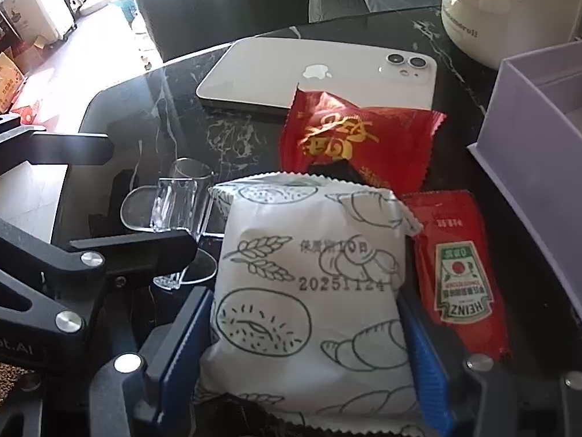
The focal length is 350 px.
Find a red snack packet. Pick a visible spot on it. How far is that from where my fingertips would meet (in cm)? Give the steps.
Where the fingertips would meet: pixel (305, 298), depth: about 12.9 cm
Red snack packet: pixel (386, 143), depth: about 15.1 cm
Ahead = object depth - fingertip depth = 15.1 - 12.9 = 2.2 cm
Right of the fingertips: about 3.6 cm
Down from the fingertips: about -6.2 cm
Straight-line distance = sqrt(ahead^2 + right^2 + down^2) = sqrt(2.2^2 + 3.6^2 + (-6.2)^2) = 7.5 cm
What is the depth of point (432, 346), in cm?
8.1
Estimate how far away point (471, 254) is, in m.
0.134
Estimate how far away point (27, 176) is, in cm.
136.7
